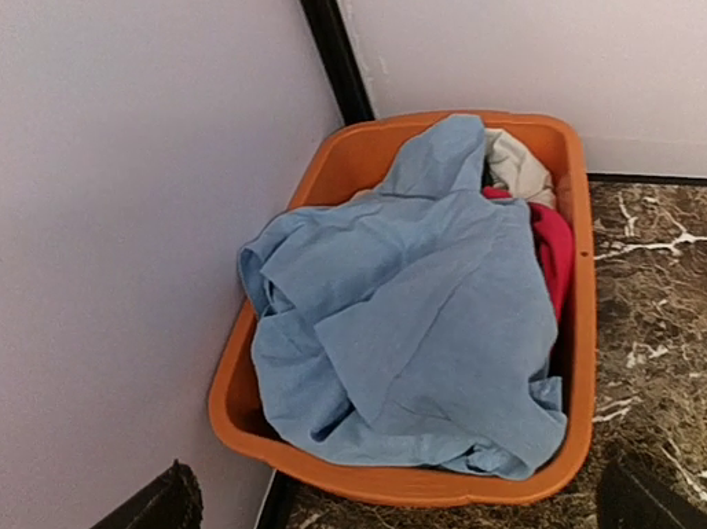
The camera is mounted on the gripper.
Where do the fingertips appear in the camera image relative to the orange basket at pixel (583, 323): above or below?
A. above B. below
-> B. below
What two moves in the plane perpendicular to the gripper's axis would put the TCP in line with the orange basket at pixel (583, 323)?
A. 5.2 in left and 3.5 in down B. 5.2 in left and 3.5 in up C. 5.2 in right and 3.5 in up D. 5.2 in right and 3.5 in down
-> D. 5.2 in right and 3.5 in down
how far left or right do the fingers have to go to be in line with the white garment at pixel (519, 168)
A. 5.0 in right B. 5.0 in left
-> A. 5.0 in right
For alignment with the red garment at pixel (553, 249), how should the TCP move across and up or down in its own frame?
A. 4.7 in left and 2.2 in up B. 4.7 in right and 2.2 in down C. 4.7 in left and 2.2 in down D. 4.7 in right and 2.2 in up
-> B. 4.7 in right and 2.2 in down
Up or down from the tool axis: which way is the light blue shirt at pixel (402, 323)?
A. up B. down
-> B. down
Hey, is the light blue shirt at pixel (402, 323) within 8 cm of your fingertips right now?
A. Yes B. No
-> B. No
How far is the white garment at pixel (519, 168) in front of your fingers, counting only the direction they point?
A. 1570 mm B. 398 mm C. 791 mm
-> B. 398 mm
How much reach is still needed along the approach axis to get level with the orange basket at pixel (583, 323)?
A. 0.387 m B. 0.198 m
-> B. 0.198 m
